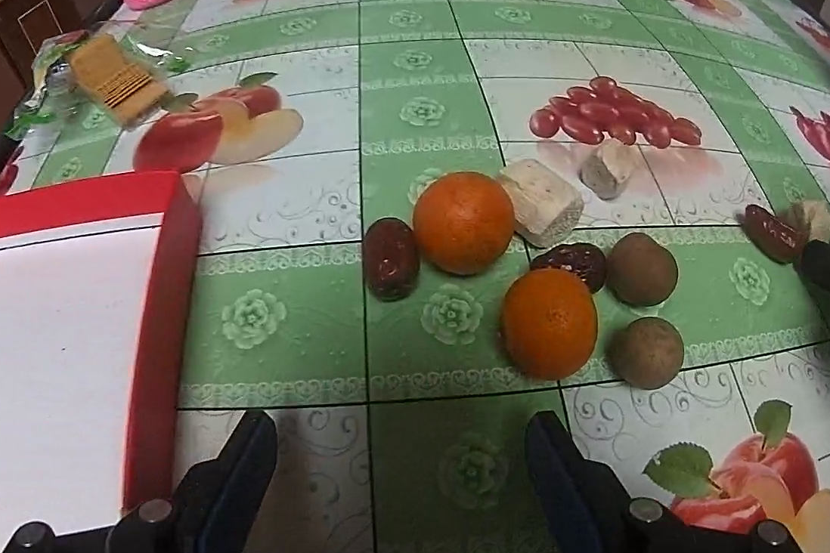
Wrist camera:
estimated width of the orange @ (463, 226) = 3.2 cm
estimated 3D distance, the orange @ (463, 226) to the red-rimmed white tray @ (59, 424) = 15.0 cm
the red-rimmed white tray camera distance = 12.4 cm
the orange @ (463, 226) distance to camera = 13.5 cm
